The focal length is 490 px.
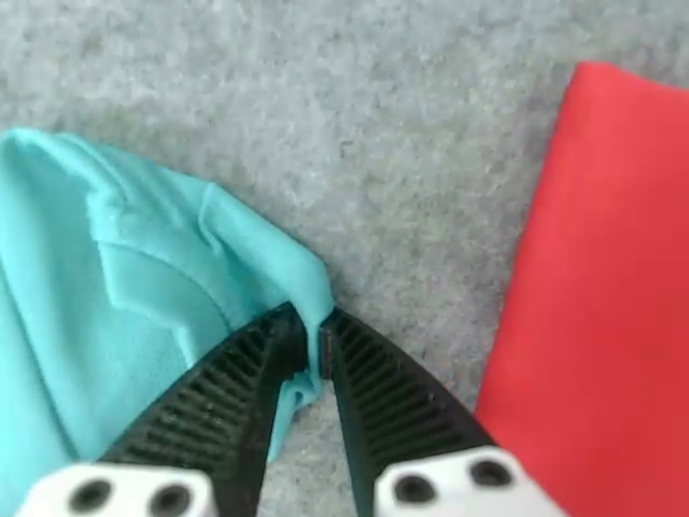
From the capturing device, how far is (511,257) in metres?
0.118

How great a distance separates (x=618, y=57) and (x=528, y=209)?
0.120ft

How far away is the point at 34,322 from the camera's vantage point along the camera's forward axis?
10.2 cm

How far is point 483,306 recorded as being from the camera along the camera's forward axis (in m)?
0.121

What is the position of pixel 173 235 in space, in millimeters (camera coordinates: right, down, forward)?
(-36, -4, 107)

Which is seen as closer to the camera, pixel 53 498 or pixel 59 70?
pixel 53 498

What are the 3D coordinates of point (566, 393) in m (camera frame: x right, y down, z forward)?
(0.052, 0.032, 0.111)

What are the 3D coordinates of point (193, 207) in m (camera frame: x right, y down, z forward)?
(-0.032, -0.010, 0.110)

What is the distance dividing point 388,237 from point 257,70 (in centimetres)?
4.8

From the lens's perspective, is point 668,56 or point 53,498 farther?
point 668,56

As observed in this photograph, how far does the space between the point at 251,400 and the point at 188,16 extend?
0.265 ft

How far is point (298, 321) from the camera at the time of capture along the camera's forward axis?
0.115 meters

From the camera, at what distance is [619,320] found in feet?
0.353

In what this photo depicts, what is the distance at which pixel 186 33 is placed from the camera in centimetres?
10.6

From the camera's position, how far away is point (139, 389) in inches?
4.27

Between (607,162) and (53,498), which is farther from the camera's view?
(607,162)

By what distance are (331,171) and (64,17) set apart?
0.066 metres

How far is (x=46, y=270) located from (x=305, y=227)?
0.055 metres

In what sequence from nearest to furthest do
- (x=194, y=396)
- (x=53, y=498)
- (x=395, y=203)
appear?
(x=53, y=498), (x=194, y=396), (x=395, y=203)

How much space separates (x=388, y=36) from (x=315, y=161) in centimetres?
3.1

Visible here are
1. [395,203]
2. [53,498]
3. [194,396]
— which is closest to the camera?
[53,498]

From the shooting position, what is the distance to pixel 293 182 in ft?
0.373

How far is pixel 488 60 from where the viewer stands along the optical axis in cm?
10.6
